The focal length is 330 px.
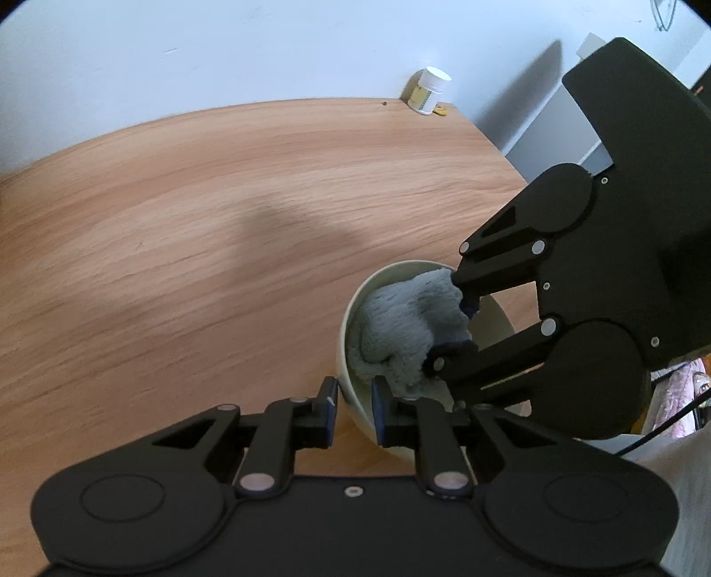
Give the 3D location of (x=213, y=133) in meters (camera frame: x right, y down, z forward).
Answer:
(-0.145, -0.170, 0.338)

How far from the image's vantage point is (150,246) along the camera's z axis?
0.821 feet

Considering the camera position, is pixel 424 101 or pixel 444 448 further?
pixel 424 101

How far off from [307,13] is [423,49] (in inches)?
7.97

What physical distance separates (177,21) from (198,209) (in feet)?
0.740

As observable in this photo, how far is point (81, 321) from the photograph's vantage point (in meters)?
0.201

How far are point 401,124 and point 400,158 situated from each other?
0.284 feet

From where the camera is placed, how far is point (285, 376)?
232 millimetres

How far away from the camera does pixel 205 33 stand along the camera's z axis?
0.287m

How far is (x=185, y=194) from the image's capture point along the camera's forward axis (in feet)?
0.939

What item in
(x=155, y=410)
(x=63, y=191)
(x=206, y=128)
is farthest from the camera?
(x=206, y=128)

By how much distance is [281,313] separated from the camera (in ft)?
0.839

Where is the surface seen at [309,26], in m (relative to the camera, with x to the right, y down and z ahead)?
(-0.042, -0.320, 0.333)

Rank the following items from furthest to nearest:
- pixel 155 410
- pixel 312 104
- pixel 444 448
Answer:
pixel 312 104 > pixel 155 410 > pixel 444 448

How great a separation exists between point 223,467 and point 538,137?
739 mm

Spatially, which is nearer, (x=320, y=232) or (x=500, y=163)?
(x=320, y=232)

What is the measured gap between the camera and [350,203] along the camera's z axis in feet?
1.098

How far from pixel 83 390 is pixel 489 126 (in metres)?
0.834

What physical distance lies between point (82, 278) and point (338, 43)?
0.406 metres

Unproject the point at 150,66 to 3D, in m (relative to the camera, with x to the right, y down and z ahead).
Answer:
(-0.220, -0.249, 0.284)

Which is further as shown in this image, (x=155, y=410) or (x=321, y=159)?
(x=321, y=159)

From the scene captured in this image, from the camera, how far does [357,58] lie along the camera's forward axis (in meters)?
0.406

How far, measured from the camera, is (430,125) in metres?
0.474
